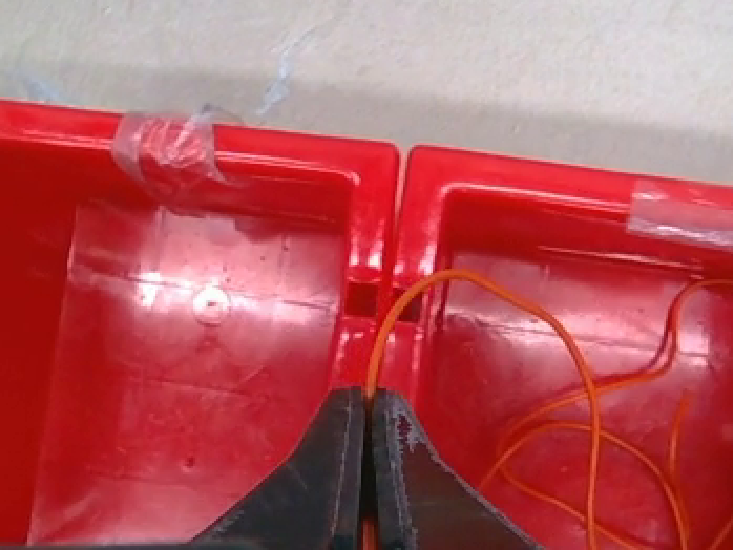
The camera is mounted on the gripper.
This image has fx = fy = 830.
Distance of the surface at (608, 290) from the lens?
A. 25 centimeters
B. 74 centimeters
C. 43 centimeters
Answer:
A
Find out if the surface at (450, 185) is farther than 10 centimeters from the camera
A. Yes
B. No
Answer:
A
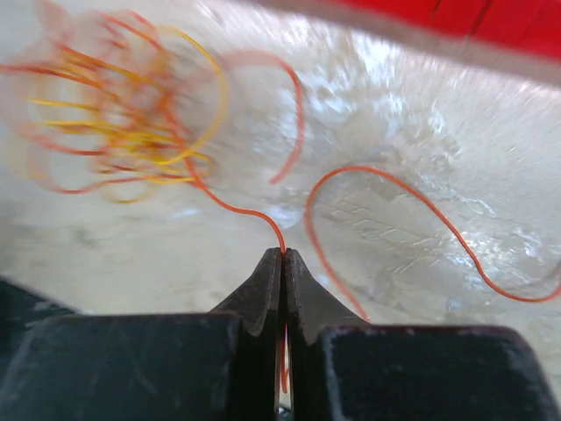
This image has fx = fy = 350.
Distance of the surface at (290, 286) from the lens?
A. 45 centimeters
B. 10 centimeters
C. 21 centimeters
Answer:
B
Find out if the surface at (331, 193) is farther than 28 centimeters from the camera
A. No
B. Yes
Answer:
A
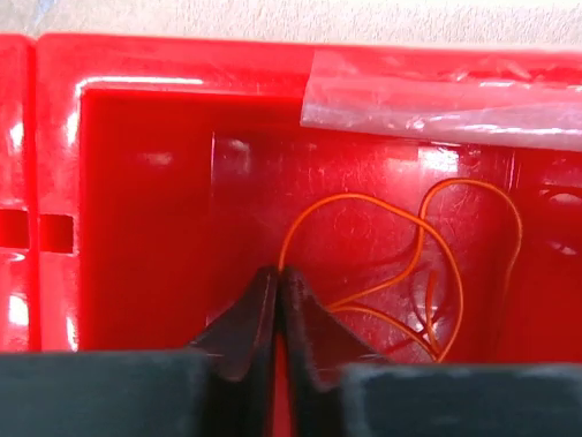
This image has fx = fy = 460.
Distance of the surface at (251, 220) from the lens?
A. 24 centimeters
B. 15 centimeters
Answer:
B
Find out if the surface at (171, 43) is farther than 10 centimeters from the camera
A. Yes
B. No
Answer:
B
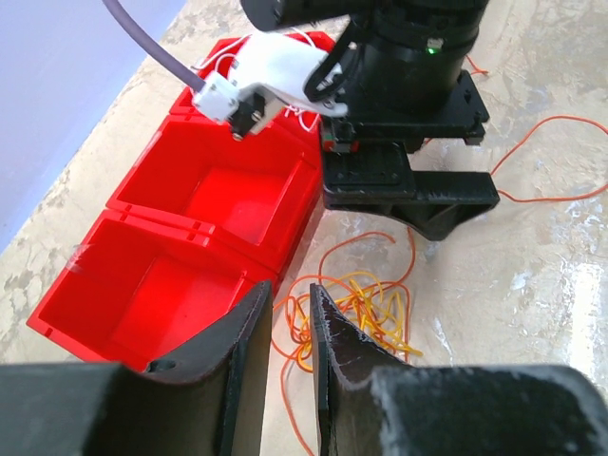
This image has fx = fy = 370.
Distance of the surface at (405, 167) from the lens?
A. 84 centimeters
B. 21 centimeters
C. 171 centimeters
D. 42 centimeters
Answer:
B
Find out if the surface at (517, 154) is farther than 80 centimeters from the camera
A. Yes
B. No
Answer:
B
